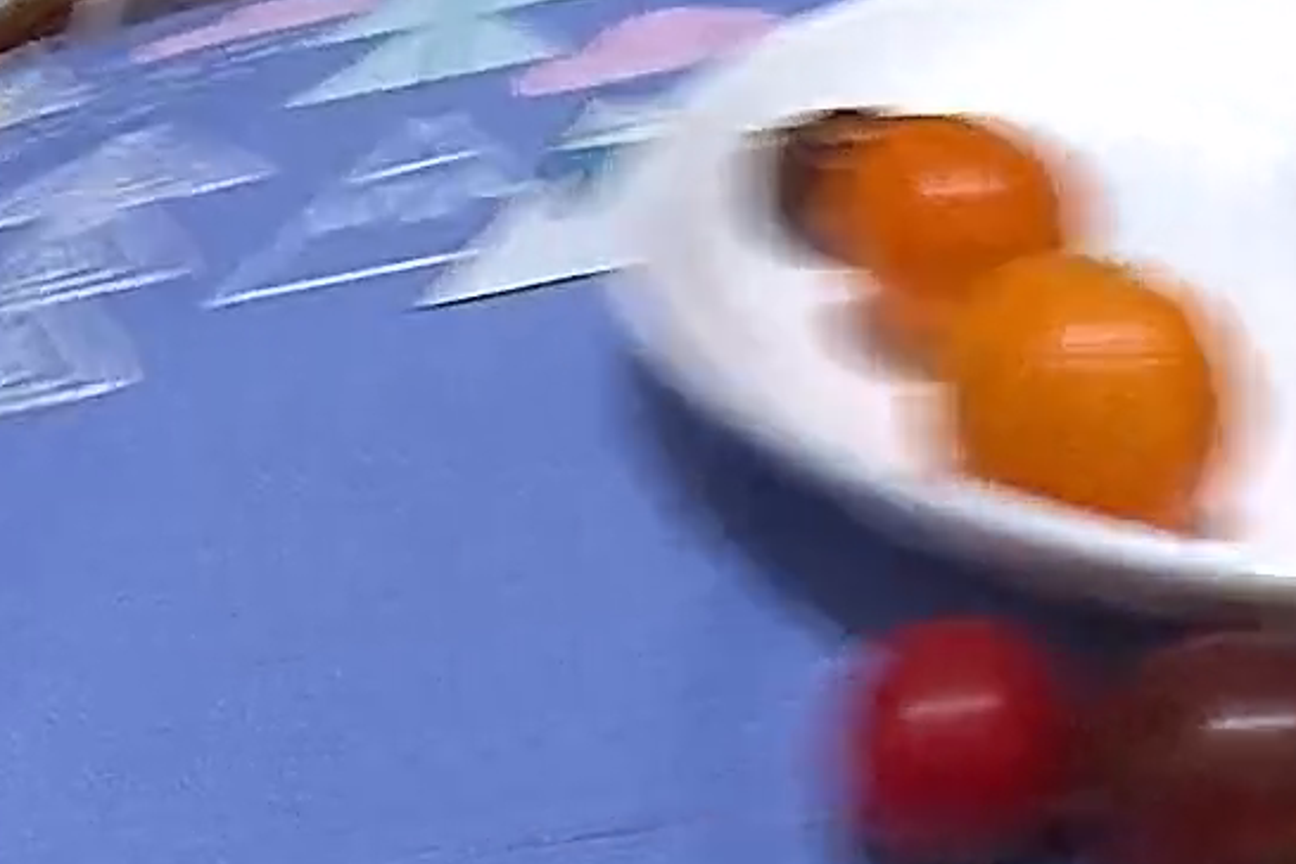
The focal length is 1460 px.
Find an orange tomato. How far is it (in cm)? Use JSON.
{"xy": [1085, 385], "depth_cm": 18.9}
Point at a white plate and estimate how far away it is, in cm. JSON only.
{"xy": [1178, 86], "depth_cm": 33.1}
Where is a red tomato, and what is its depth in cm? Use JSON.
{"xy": [955, 727], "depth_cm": 17.1}
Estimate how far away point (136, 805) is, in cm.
22.0
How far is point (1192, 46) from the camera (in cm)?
33.6
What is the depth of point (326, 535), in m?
0.266
